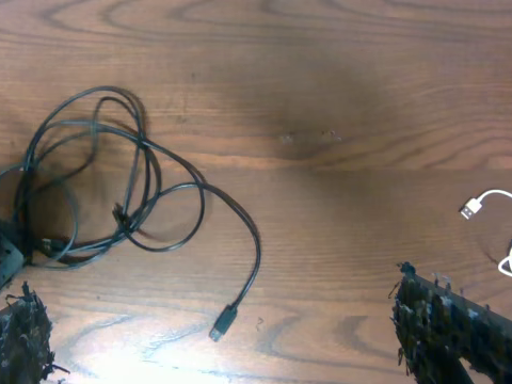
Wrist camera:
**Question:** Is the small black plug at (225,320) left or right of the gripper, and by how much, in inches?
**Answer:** right: 0.6 in

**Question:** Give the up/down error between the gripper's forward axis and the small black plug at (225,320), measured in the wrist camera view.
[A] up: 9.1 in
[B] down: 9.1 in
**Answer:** [B] down: 9.1 in

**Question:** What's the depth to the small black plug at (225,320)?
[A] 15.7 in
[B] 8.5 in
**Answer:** [A] 15.7 in

